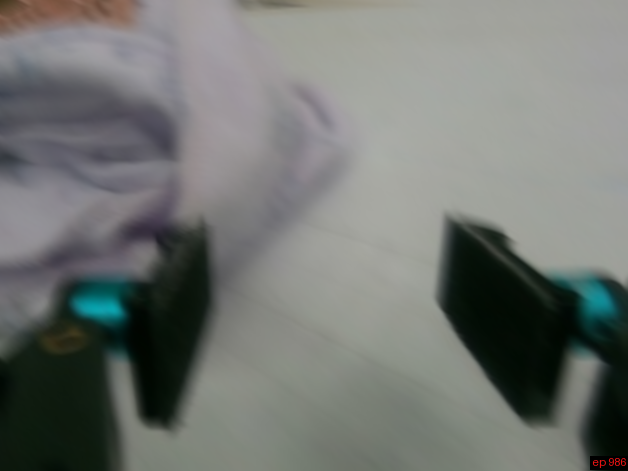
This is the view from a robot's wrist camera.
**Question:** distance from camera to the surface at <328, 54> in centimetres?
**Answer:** Approximately 33.2 cm.

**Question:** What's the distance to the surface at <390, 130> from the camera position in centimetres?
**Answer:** Approximately 23.9 cm.

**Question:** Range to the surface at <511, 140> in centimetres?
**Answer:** Approximately 20.9 cm.

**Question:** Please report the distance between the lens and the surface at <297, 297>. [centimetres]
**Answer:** Approximately 17.4 cm.

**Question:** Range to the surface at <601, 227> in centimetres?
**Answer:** Approximately 16.3 cm.

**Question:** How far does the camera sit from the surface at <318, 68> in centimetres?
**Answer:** Approximately 31.9 cm.

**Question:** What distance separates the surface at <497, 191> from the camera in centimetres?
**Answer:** Approximately 18.8 cm.

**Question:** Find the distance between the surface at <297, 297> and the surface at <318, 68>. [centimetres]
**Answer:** Approximately 20.9 cm.

